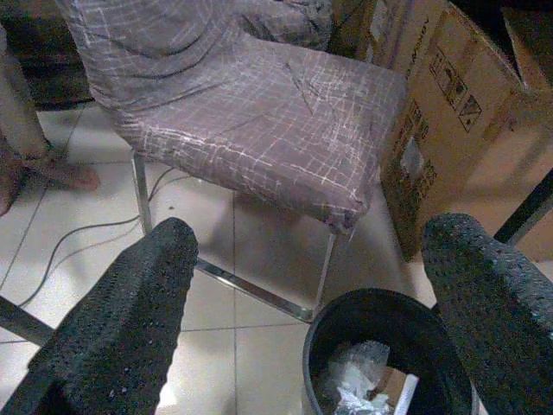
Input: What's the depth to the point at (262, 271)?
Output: Around 86.3 cm
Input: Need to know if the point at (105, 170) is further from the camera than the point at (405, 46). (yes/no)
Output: Yes
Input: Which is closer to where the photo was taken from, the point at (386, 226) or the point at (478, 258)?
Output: The point at (478, 258)
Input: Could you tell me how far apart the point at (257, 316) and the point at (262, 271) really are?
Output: Around 11.0 cm
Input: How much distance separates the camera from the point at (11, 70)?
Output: Around 70.4 cm
